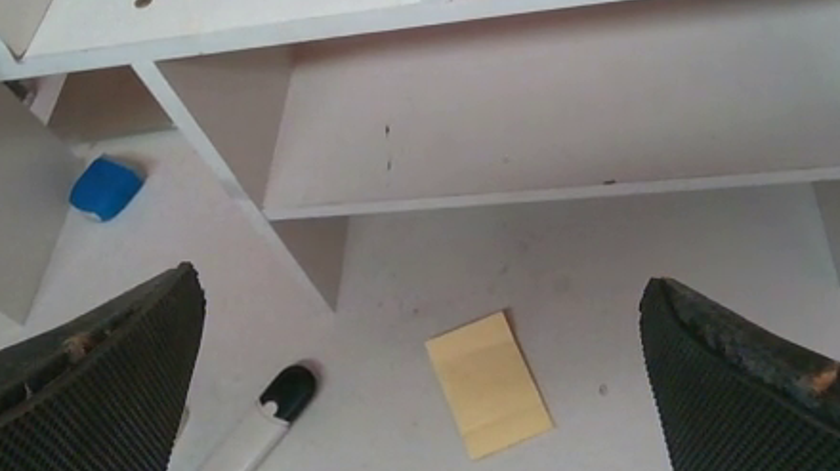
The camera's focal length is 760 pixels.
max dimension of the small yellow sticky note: 74mm
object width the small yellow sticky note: 51mm
